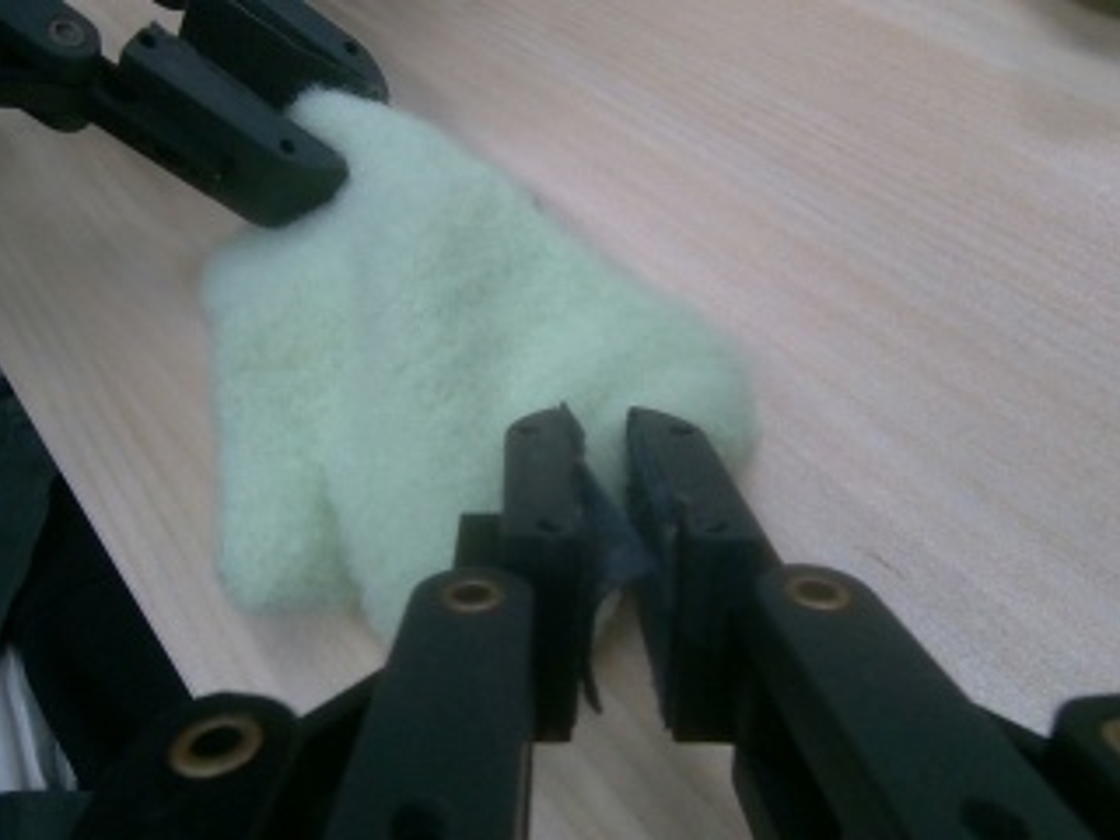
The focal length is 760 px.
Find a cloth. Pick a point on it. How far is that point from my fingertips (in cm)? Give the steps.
Where the fingertips would meet: at (587, 464), depth ≈ 11.2 cm
Cloth: at (421, 316), depth ≈ 10.8 cm
Forward = object depth − fingertip depth = 10.8 − 11.2 = -0.4 cm
Right of the fingertips ≈ -2.4 cm
Down from the fingertips ≈ -2.1 cm
Total distance = √(forward² + right² + down²) = √((-0.4)² + (-2.4)² + (-2.1)²) = 3.2 cm
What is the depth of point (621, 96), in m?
0.170
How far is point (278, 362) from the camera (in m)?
0.119
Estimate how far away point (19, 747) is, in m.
0.225
